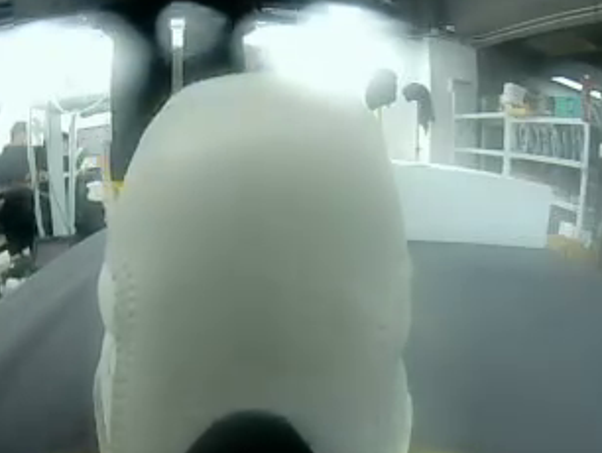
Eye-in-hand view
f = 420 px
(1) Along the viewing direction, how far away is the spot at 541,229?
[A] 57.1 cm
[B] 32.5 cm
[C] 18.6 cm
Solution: A
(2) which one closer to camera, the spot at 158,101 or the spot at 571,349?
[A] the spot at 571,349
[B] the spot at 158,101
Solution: B
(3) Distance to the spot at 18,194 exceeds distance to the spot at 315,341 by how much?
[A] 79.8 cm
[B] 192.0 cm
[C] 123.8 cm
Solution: B
